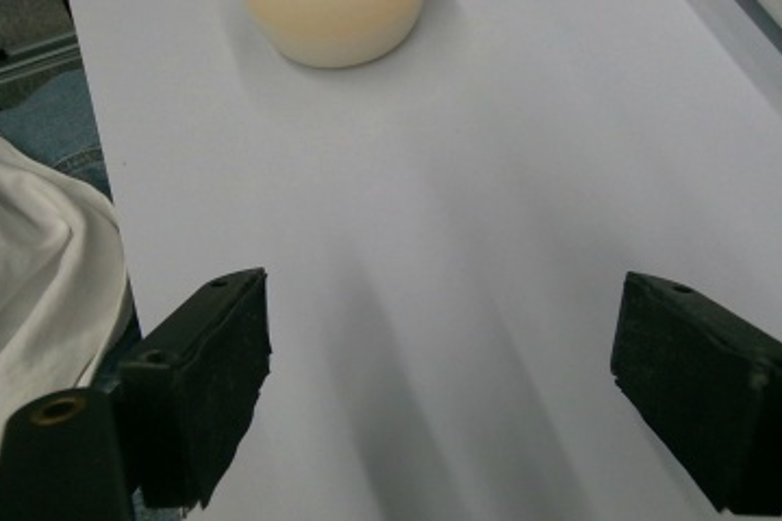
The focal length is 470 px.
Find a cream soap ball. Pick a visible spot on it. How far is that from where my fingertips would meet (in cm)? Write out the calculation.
Where the fingertips would meet: pixel (431, 287), depth ≈ 11.2 cm
Cream soap ball: pixel (329, 33), depth ≈ 15.3 cm
Forward = object depth - fingertip depth = 15.3 - 11.2 = 4.1 cm
Right of the fingertips ≈ -3.0 cm
Down from the fingertips ≈ -8.0 cm
Straight-line distance = √(forward² + right² + down²) = √(4.1² + (-3.0)² + (-8.0)²) = 9.5 cm
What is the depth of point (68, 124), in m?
0.306
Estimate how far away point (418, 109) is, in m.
0.164
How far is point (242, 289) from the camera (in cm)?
8.0
